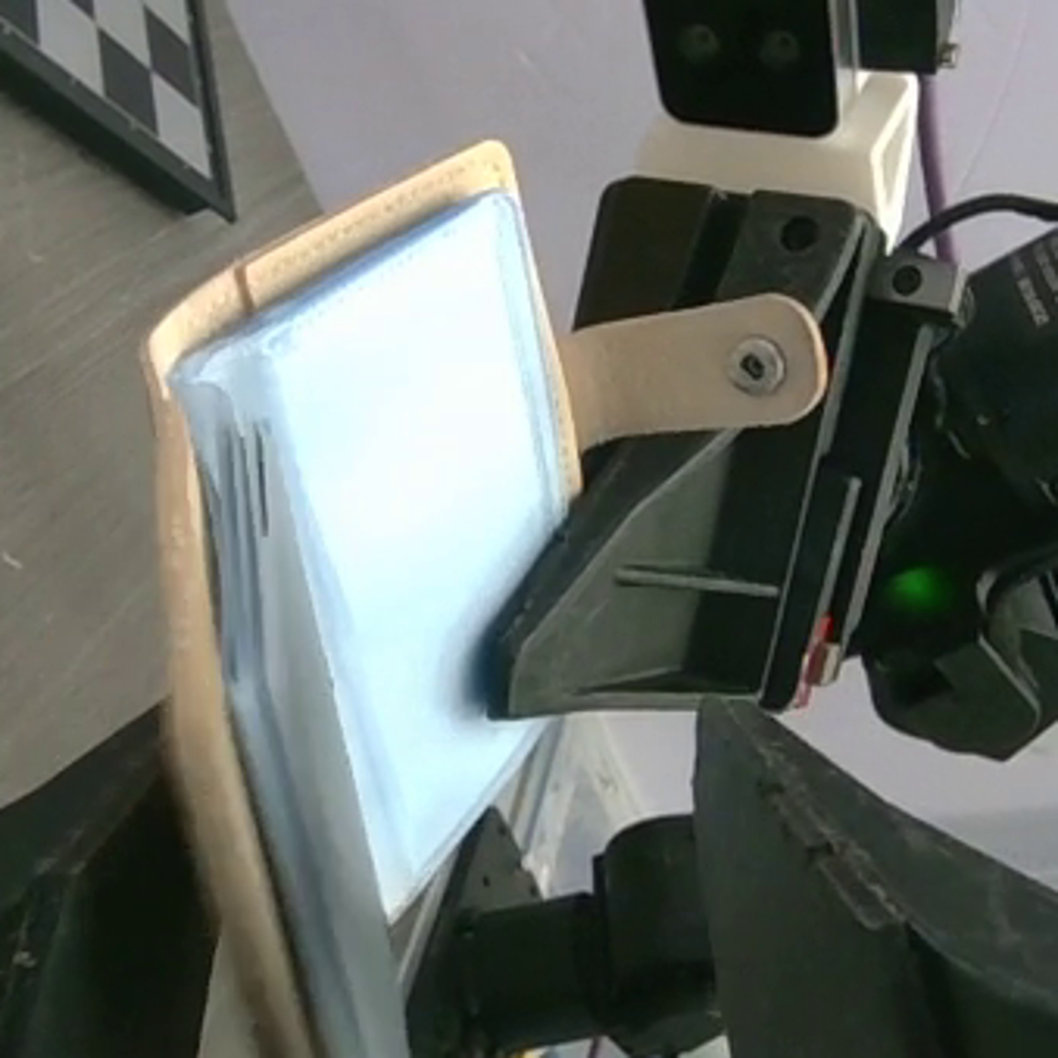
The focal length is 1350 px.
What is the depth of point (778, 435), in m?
0.262
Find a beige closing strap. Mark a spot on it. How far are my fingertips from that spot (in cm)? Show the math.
Where the fingertips would meet: pixel (455, 706), depth ≈ 14.9 cm
Beige closing strap: pixel (719, 366), depth ≈ 22.8 cm
Ahead = object depth - fingertip depth = 22.8 - 14.9 = 7.9 cm
Right of the fingertips ≈ 4.3 cm
Down from the fingertips ≈ -4.8 cm
Distance = sqrt(ahead^2 + right^2 + down^2) = sqrt(7.9^2 + 4.3^2 + (-4.8)^2) = 10.2 cm
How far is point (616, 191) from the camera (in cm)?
27.5
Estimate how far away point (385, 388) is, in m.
0.173
